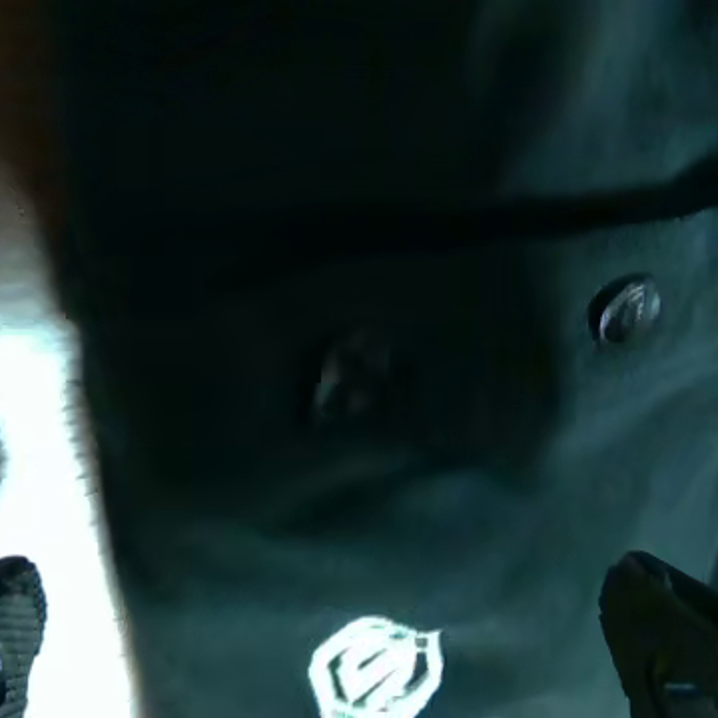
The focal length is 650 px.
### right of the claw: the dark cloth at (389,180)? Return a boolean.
True

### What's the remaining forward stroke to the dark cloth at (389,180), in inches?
Approximately 1.8 in.

